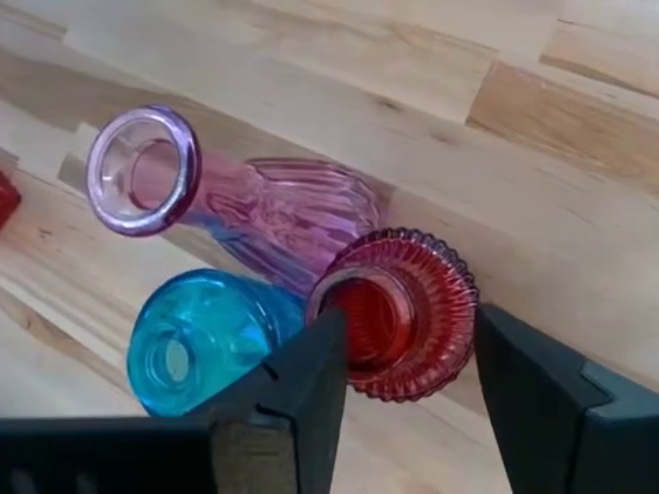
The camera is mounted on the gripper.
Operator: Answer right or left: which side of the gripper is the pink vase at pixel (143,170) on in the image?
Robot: left
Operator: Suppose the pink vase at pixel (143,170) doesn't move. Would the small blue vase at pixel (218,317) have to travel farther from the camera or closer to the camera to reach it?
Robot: closer
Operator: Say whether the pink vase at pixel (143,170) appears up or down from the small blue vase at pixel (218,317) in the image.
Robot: up
